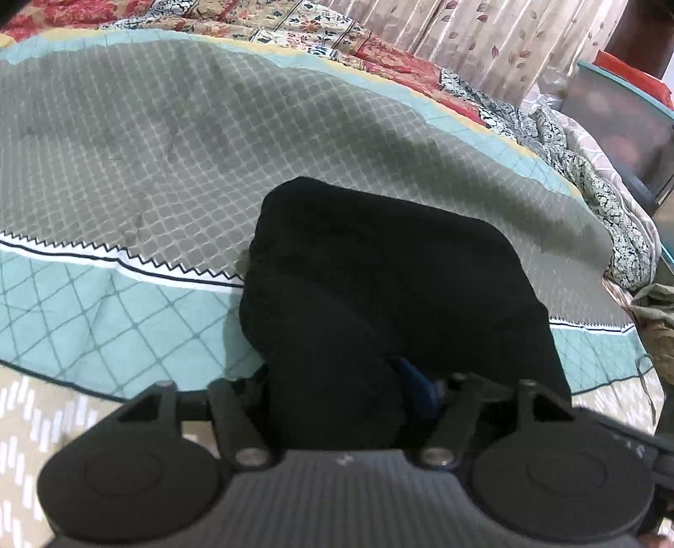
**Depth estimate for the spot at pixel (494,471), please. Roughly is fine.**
2 in.

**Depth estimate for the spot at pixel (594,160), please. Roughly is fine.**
23 in.

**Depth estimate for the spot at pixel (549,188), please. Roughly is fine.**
14 in.

